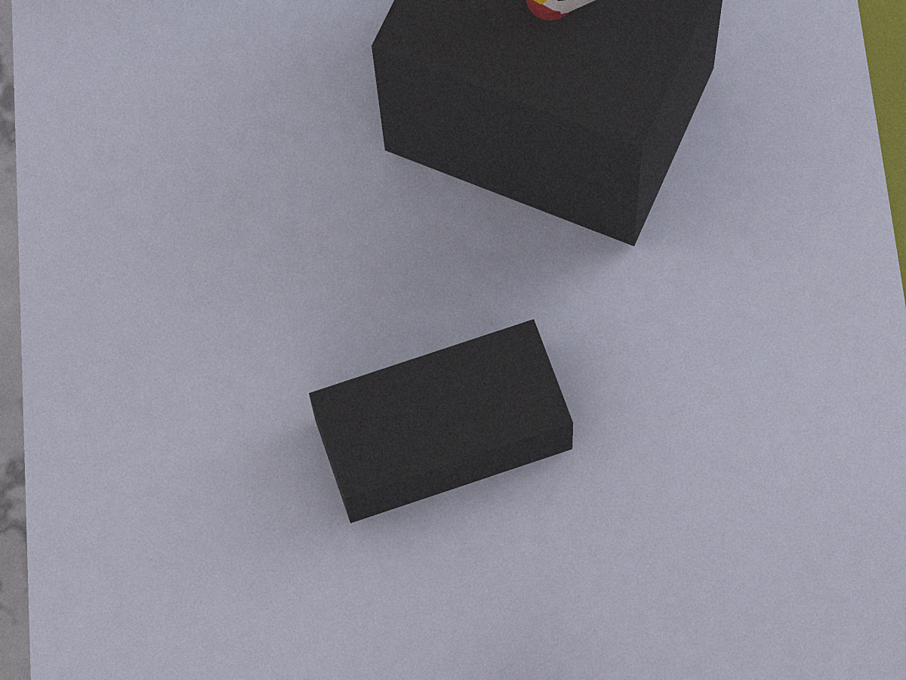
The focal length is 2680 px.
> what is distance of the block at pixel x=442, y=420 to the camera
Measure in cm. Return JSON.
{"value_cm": 86.7}
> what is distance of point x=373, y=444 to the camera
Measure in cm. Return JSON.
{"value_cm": 86.4}
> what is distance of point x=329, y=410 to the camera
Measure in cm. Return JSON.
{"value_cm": 86.9}
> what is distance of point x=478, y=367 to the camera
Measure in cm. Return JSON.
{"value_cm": 87.3}
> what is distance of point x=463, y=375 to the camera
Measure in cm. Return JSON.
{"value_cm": 87.2}
